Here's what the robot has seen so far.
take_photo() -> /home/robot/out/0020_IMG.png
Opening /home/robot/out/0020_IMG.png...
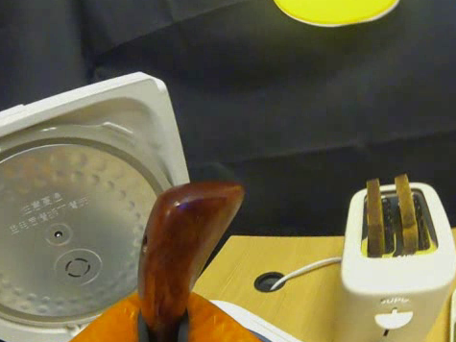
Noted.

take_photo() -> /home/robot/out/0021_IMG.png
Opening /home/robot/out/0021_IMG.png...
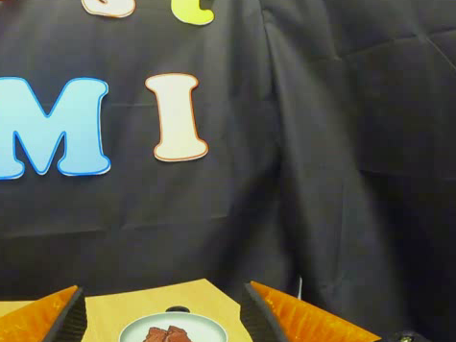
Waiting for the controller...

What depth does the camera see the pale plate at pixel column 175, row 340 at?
46.5 cm
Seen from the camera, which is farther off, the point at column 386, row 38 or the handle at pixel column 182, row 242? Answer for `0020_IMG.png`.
The point at column 386, row 38
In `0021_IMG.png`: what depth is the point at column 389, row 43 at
70.0 cm
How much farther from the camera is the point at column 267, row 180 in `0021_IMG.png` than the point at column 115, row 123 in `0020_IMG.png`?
76.0 cm
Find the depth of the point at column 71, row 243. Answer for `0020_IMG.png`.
20.3 cm
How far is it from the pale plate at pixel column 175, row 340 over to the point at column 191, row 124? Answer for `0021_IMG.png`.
65.9 cm
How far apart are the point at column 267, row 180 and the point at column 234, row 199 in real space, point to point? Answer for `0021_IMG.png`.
12.3 cm
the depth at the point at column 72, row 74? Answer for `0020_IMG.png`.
73.9 cm
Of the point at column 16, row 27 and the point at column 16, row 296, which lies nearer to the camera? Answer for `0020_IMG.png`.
The point at column 16, row 296
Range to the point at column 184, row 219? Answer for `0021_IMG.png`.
85.8 cm
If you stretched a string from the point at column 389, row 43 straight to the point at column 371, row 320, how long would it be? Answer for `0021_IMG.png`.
85.4 cm
